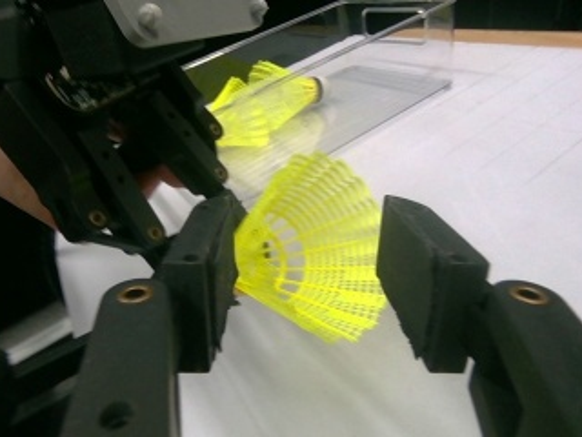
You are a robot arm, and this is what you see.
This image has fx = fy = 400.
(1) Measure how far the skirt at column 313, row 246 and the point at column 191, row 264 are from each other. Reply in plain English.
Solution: 0.096 m or so.
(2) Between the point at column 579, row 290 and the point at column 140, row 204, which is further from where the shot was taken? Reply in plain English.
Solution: The point at column 579, row 290 is further.
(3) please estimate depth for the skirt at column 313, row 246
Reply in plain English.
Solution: 0.164 m.
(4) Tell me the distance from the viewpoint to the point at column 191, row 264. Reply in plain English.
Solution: Around 0.073 m.
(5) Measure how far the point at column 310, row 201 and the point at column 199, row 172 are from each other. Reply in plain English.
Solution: approx 0.055 m
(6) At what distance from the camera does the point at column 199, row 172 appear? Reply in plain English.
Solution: It's roughly 0.180 m from the lens.
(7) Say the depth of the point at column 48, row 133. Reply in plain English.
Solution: It's 0.120 m away.
